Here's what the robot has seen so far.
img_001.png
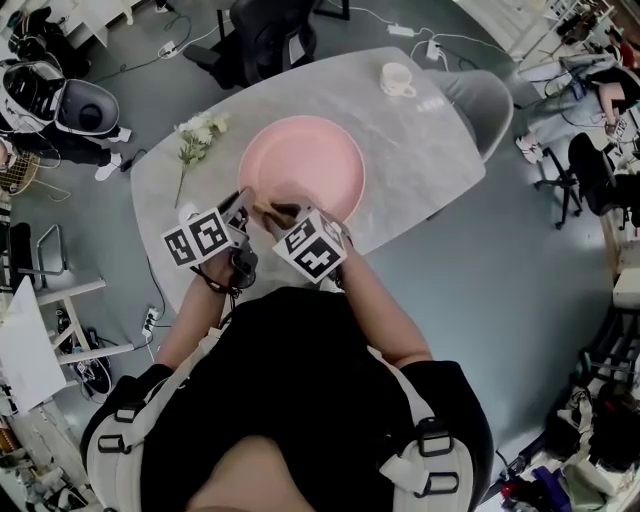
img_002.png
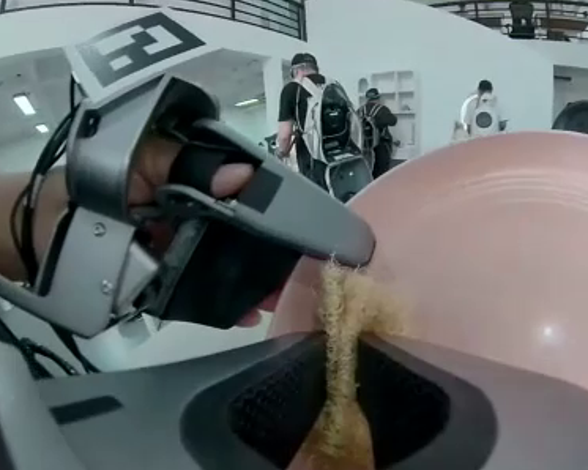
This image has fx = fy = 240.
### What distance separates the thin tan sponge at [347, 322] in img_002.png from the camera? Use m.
0.089 m

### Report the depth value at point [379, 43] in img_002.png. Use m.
2.641 m

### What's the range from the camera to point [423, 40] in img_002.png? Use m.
2.273 m

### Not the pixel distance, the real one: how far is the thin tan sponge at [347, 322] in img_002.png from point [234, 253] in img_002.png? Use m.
0.079 m

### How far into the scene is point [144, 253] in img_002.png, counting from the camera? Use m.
0.115 m

